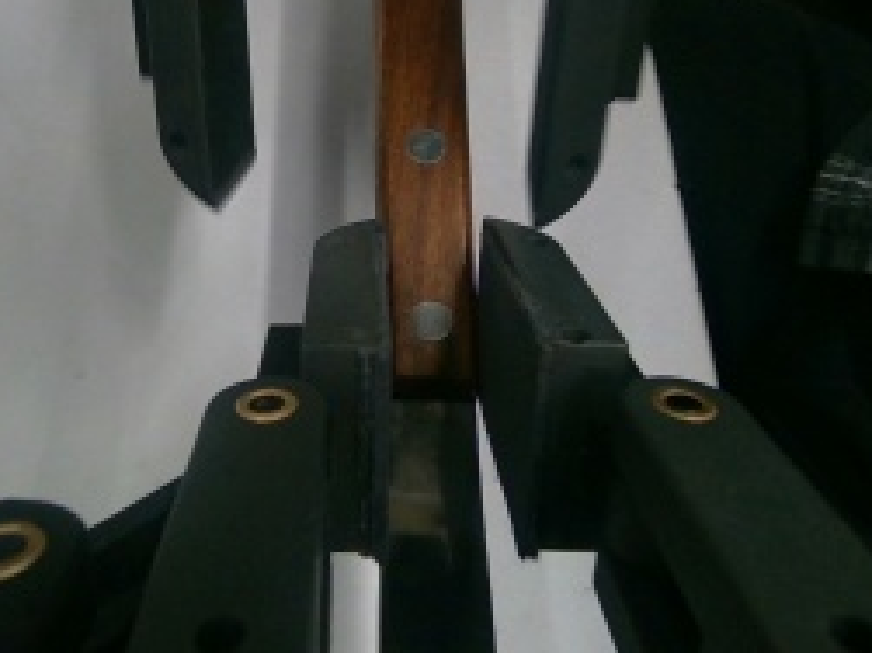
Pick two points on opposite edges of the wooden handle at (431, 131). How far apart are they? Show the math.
Real size ≈ 1.2 cm
Opposite edges: (381, 133), (467, 130)
Size in pixels = √((467 - 381)² + (133 - 130)²) = 86 px
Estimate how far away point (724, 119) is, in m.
0.271
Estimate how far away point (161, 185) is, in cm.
17.0
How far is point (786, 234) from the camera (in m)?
0.257
